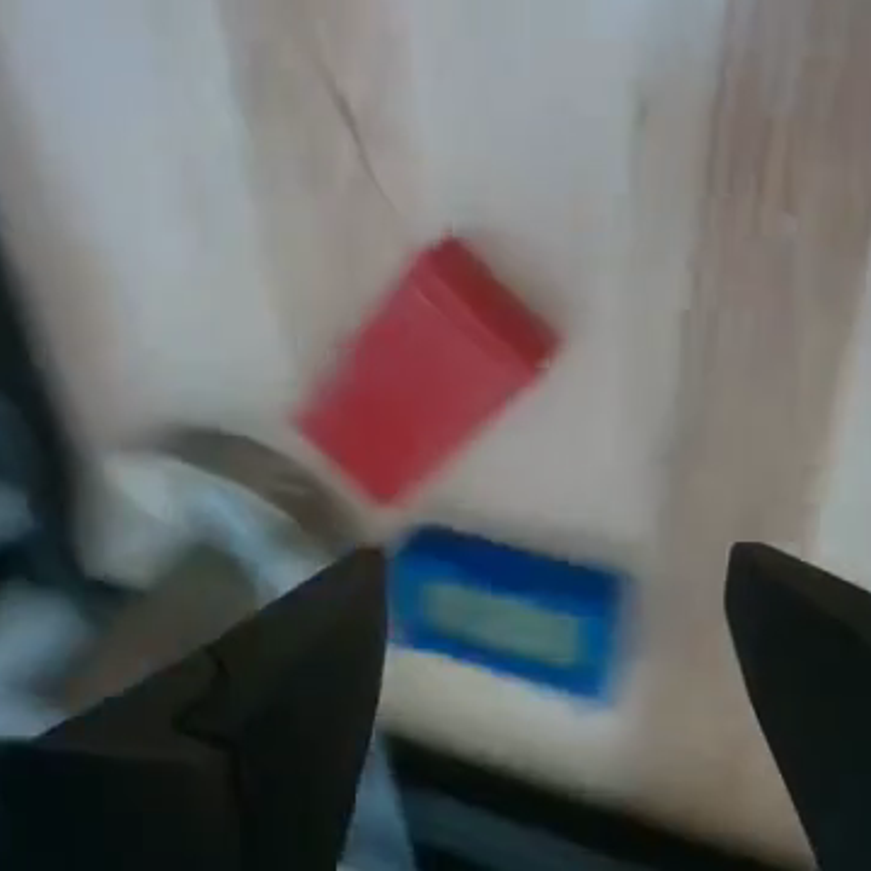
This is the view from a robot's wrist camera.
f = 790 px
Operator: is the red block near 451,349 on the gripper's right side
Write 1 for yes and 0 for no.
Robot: 0
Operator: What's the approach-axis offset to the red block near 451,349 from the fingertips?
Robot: approx. 7.0 centimetres
